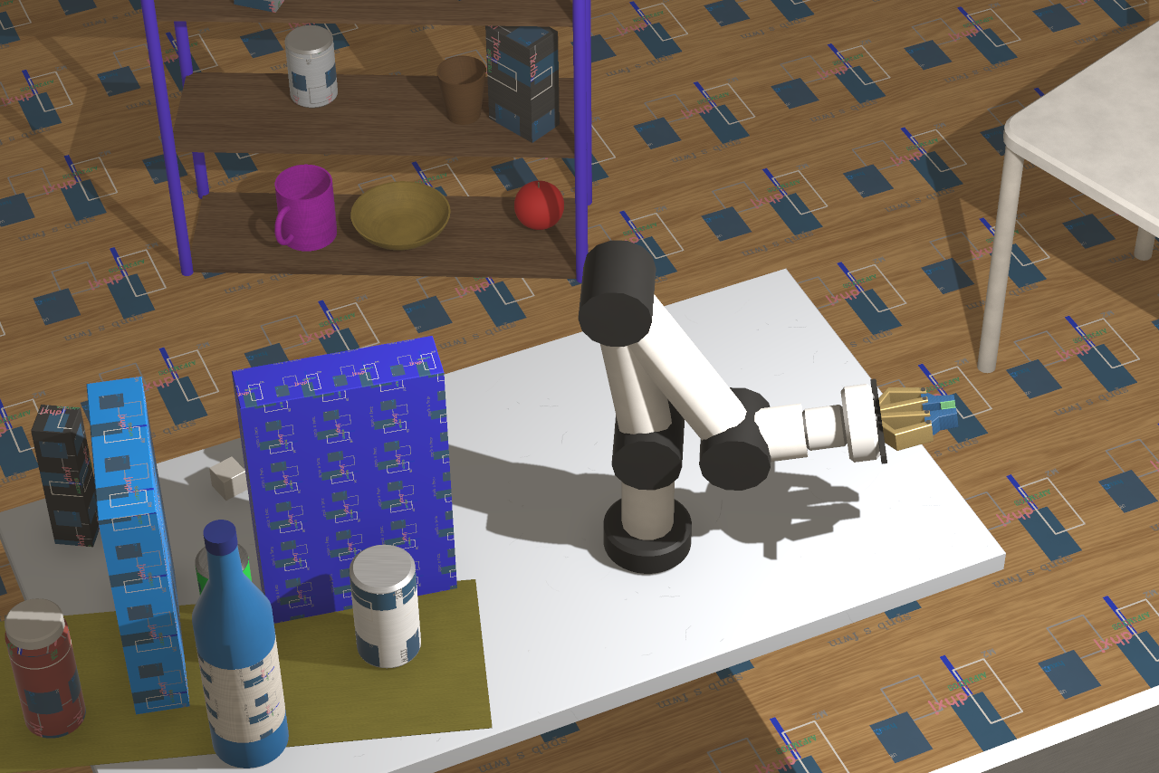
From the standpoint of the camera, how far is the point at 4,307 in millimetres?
4164

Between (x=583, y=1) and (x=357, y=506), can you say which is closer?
(x=357, y=506)

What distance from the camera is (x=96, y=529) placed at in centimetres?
283.9

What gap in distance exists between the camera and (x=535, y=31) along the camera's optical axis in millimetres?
3956

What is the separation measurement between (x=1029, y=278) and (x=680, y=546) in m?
1.57

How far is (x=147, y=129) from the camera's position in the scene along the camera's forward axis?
4.49 meters

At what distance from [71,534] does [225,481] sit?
17.3 cm

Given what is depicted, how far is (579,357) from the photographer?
119.71 inches

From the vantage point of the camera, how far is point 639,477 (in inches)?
106.50

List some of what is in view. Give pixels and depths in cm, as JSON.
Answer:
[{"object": "box", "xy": [66, 474], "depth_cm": 275.8}, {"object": "jar", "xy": [44, 668], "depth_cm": 256.5}]

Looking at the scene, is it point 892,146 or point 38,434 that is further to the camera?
point 892,146

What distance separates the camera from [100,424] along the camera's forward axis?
100.75 inches

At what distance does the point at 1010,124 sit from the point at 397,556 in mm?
1444

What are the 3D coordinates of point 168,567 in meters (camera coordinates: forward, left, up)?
(2.620, 0.406, -0.180)

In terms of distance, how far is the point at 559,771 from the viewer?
3491 mm

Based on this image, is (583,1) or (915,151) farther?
(915,151)

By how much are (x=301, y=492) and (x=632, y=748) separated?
1023 mm

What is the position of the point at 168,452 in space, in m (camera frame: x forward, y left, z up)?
(3.928, 0.609, -0.097)
